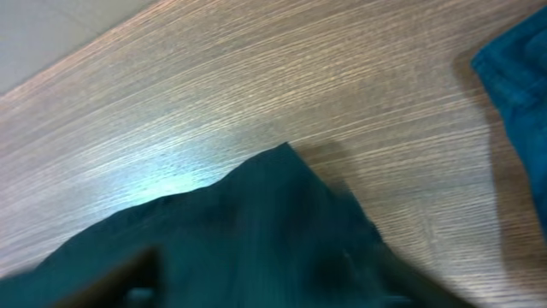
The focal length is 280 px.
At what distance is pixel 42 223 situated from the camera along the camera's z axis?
34.8 cm

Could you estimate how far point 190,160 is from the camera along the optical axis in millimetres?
281

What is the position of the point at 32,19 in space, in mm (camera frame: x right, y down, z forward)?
(-259, -145, 298)

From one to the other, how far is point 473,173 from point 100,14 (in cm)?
40.2

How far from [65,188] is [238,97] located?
9.99 inches

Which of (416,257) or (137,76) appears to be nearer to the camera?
(416,257)

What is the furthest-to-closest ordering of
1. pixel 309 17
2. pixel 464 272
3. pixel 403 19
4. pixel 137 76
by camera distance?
pixel 137 76, pixel 309 17, pixel 403 19, pixel 464 272

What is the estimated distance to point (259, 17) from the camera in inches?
10.68

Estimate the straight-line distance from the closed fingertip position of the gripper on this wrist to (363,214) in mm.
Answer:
145

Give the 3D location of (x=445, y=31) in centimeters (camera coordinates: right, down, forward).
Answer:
(13.6, -9.5, 21.3)

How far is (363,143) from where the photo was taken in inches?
8.86

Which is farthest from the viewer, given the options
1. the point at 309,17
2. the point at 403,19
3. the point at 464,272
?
the point at 309,17

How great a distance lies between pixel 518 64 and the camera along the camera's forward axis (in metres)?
0.17

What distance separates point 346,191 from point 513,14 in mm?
176

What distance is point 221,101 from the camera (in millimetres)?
276

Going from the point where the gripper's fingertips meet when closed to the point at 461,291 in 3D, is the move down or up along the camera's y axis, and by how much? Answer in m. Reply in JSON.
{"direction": "down", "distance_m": 0.062}

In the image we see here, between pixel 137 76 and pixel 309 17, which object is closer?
pixel 309 17

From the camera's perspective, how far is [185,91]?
0.960ft

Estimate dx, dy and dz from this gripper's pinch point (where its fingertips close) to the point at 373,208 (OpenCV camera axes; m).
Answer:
(0.080, 0.008, 0.122)

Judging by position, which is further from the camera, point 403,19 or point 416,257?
point 403,19

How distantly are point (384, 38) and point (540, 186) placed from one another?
5.82 inches

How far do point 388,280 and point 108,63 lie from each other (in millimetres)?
378

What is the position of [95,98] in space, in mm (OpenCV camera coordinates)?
(-217, -67, 339)

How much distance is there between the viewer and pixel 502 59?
0.18m

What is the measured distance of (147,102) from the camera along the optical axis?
309 mm

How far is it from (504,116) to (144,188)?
12.64 inches

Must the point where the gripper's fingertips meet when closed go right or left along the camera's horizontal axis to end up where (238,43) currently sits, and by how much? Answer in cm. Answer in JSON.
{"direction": "left", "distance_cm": 3.3}
